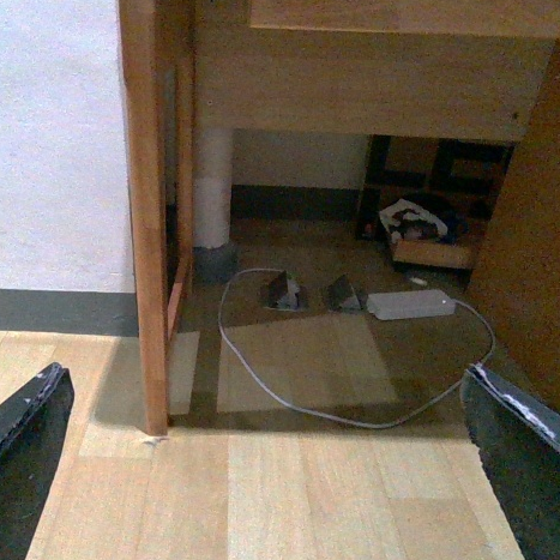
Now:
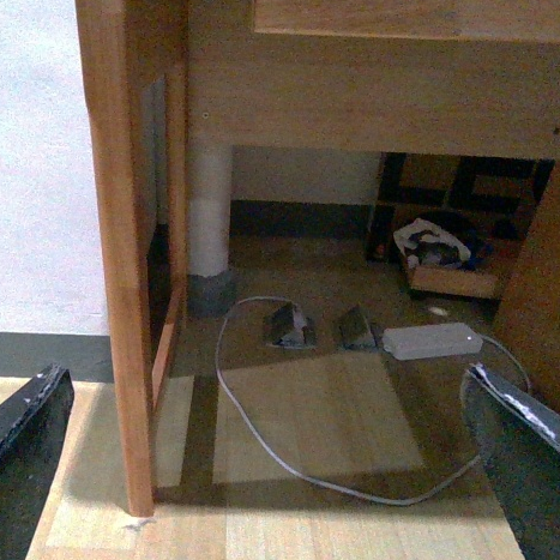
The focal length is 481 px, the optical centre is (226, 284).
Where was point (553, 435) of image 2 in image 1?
on the gripper
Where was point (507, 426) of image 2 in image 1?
on the gripper
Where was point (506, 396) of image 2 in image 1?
on the gripper
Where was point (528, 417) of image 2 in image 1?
on the gripper
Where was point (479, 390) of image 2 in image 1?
on the gripper
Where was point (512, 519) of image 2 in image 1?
on the gripper
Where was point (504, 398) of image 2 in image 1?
on the gripper
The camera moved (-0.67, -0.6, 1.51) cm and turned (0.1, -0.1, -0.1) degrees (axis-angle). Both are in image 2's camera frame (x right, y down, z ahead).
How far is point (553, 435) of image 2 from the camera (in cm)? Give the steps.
Same point in image 1: it moves with the camera, so can't triangulate
Estimated depth ≈ 7.7 cm
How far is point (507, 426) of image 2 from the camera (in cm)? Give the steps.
Same point in image 1: it moves with the camera, so can't triangulate
Estimated depth ≈ 8.6 cm
